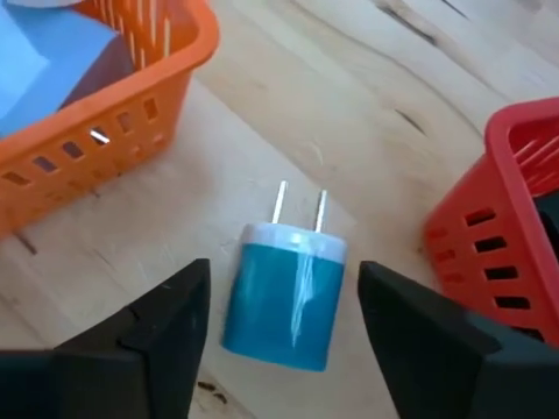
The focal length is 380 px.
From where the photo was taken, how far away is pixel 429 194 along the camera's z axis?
0.467 ft

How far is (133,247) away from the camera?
0.122 metres

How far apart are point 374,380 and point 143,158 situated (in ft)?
0.344

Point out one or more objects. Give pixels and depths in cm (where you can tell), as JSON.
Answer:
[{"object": "red basket", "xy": [529, 210], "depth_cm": 8.2}, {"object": "orange basket", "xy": [52, 153]}, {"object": "teal-blue charger plug", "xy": [287, 302], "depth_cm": 10.7}]

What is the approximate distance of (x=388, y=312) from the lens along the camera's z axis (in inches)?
3.50

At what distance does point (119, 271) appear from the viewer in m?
0.120

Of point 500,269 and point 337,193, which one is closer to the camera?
point 500,269

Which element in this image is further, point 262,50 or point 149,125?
point 262,50

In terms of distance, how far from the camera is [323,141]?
14.2 centimetres

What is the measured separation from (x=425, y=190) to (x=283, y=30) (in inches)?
3.28

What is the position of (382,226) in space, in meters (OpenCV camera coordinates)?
(0.036, 0.006, 0.137)

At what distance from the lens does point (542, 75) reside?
0.537ft

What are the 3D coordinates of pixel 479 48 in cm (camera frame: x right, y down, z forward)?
(8.2, -6.7, 16.3)

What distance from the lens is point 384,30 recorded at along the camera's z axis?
15.9cm

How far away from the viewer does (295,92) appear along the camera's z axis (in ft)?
0.478

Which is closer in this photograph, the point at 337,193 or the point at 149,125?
the point at 149,125

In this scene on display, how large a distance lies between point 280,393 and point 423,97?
121 mm

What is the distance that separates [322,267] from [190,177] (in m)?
0.056
